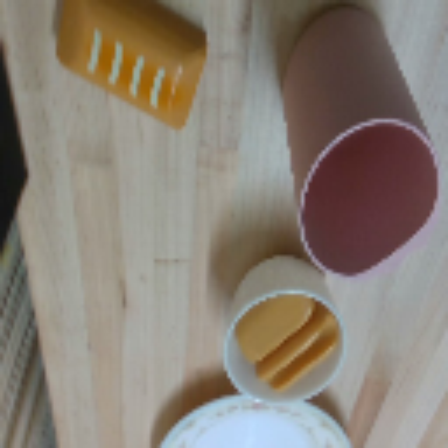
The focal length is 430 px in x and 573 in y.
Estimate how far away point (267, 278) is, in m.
0.363
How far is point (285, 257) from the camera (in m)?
0.376
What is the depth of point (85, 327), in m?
0.436
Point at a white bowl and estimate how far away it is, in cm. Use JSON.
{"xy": [232, 421], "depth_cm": 49.7}
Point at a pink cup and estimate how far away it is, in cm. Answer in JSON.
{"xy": [341, 183], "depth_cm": 29.5}
